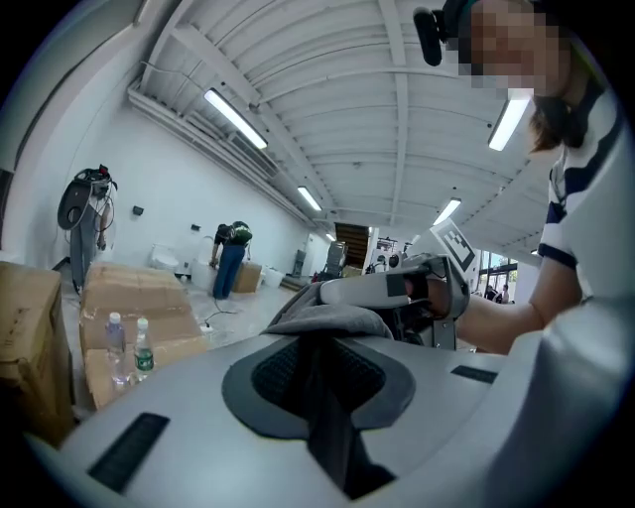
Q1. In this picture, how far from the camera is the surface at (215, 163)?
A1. 2.38 m

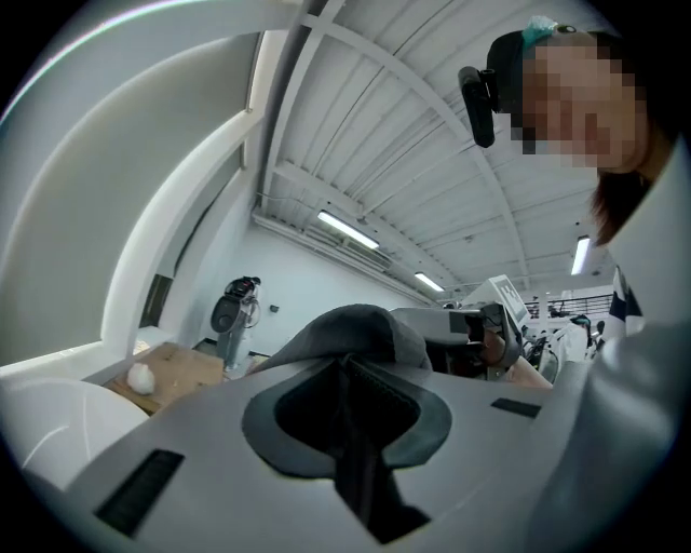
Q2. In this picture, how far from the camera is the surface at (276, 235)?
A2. 3.23 m

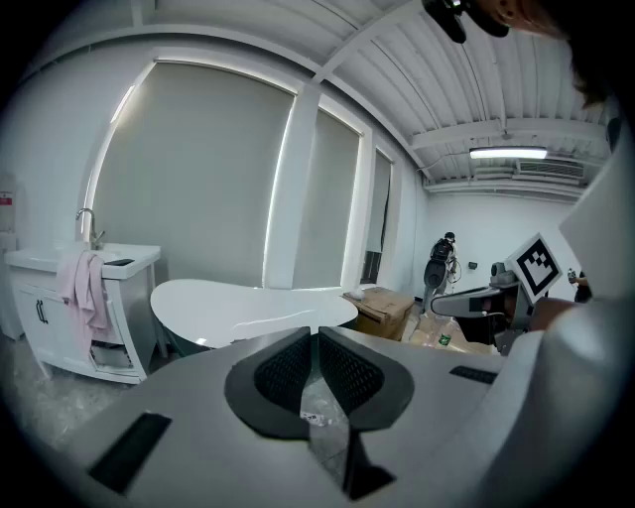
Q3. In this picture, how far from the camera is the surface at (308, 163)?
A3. 1.20 m

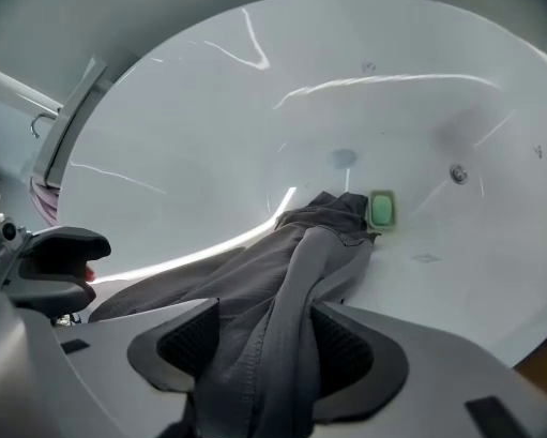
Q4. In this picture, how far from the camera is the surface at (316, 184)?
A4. 0.52 m

